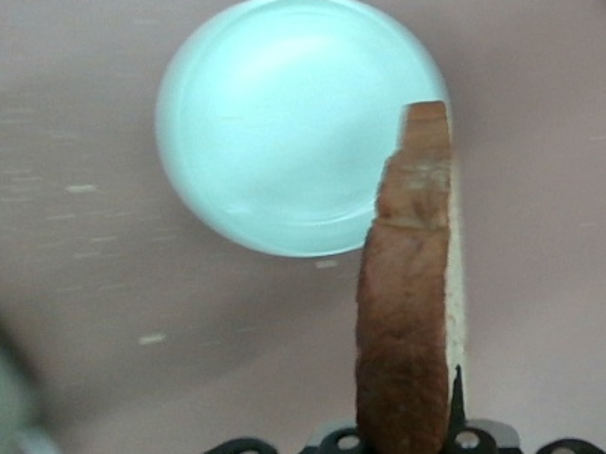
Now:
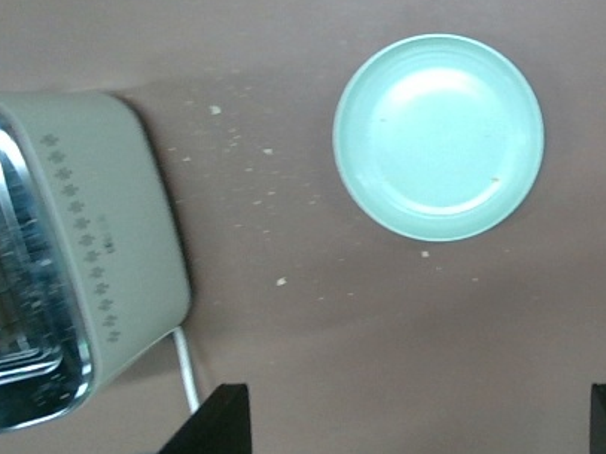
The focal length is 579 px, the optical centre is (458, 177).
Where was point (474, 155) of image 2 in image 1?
[360, 138]
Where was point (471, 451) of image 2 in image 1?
hidden
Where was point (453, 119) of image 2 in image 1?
[324, 99]
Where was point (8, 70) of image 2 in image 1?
out of view
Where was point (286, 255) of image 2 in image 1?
[147, 307]
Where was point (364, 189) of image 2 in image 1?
[228, 211]
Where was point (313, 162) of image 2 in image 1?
[149, 189]
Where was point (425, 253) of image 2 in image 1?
[324, 264]
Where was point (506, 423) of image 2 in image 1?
hidden
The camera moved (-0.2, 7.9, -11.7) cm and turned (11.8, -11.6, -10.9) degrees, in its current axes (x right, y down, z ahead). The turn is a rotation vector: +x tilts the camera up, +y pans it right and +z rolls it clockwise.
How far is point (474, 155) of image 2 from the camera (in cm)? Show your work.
In image 1: (360, 138)
Lens distortion: small
Corrected for the turn = (360, 138) rotated by (-11.8, 11.6, 10.9) degrees = (475, 251)
Shift in y = 251 - 155 = 96 px
Pixels from centre = 251 - 177 = 74 px
Depth = (focal length · move down - pixels from centre · move ahead) / shift = (579 · 7.9 - 74 · (-11.7)) / 96 = (4574.1 - (-865.8)) / 96 = 5439.9 / 96 = 56.7 cm
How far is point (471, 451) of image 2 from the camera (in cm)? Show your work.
In image 1: hidden, so can't triangulate
Estimated depth ≈ 62.0 cm
